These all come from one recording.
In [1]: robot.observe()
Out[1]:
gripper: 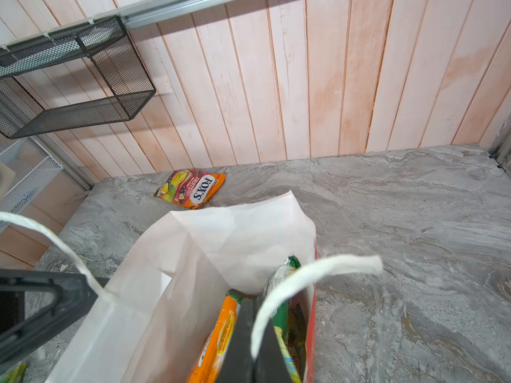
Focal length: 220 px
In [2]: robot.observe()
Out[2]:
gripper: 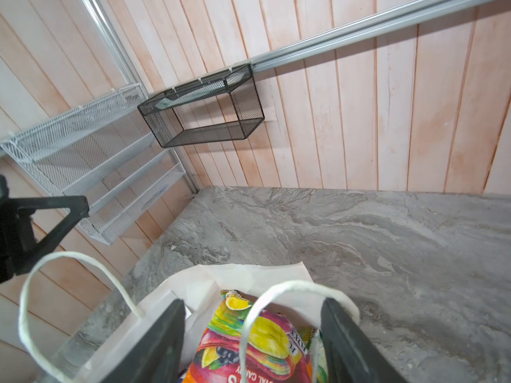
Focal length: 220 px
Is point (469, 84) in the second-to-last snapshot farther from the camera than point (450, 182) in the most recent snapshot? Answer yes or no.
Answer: no
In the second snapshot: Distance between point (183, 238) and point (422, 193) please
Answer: 27.3 in
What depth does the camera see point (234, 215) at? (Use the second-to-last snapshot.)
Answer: 8.4 in
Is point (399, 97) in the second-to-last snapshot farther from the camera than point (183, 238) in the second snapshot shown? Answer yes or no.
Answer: no
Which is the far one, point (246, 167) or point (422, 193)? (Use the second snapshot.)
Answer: point (246, 167)
